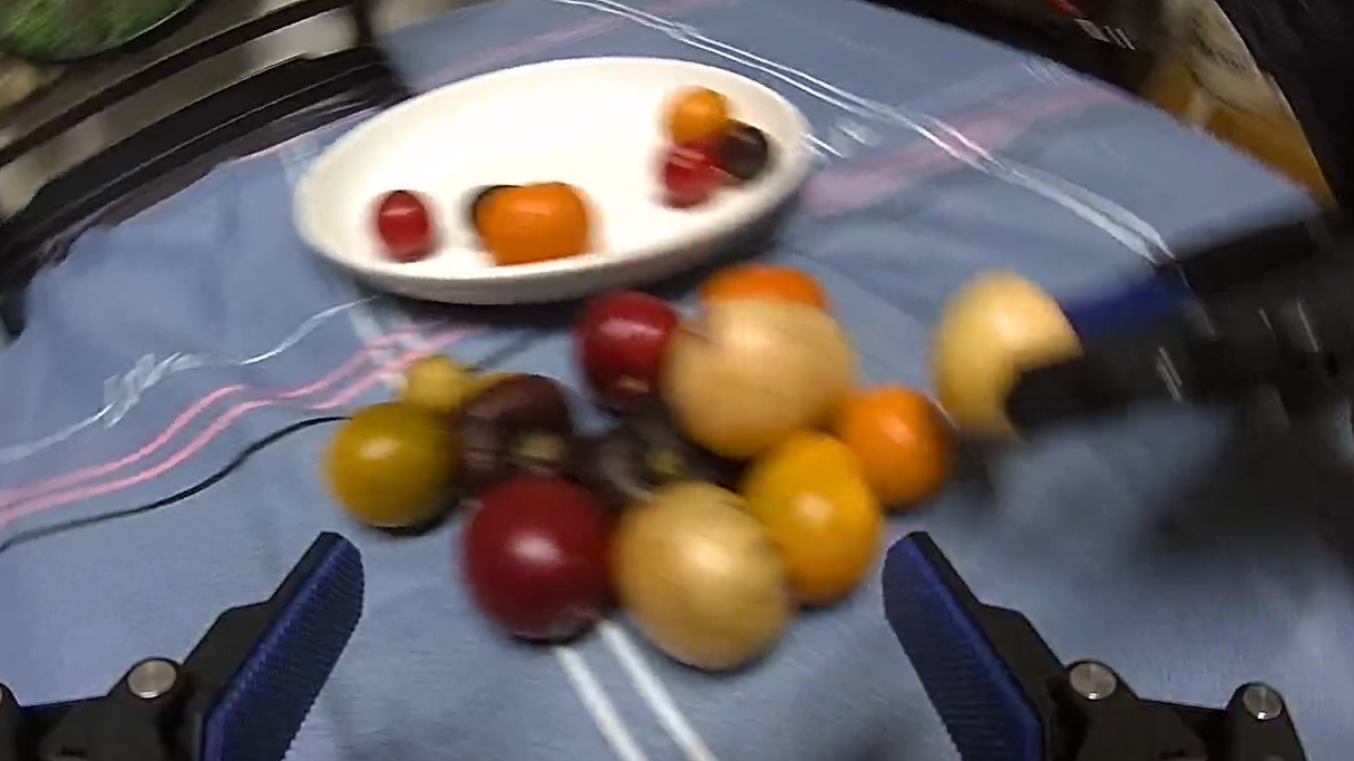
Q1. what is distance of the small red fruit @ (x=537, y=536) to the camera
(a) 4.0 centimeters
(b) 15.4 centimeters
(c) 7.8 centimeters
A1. b

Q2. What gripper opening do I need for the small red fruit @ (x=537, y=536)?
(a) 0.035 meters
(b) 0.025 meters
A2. a

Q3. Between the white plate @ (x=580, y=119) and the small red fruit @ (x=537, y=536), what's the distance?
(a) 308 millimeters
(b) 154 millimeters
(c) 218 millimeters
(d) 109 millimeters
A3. a

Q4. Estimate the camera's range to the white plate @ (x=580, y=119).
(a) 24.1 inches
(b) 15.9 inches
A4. b

